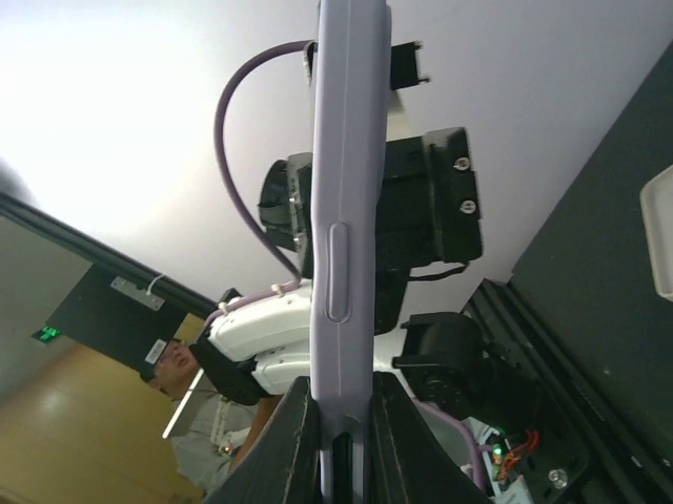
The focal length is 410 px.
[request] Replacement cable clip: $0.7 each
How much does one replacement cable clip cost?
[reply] $0.7
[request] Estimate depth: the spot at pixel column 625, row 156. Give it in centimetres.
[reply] 49.7 centimeters
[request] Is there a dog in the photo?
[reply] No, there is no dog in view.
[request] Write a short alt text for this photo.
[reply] Robot arm beside a dark table, with a person in the background
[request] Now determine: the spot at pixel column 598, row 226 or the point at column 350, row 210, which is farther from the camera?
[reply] the spot at pixel column 598, row 226
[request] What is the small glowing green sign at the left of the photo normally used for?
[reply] Showing the way to an exit
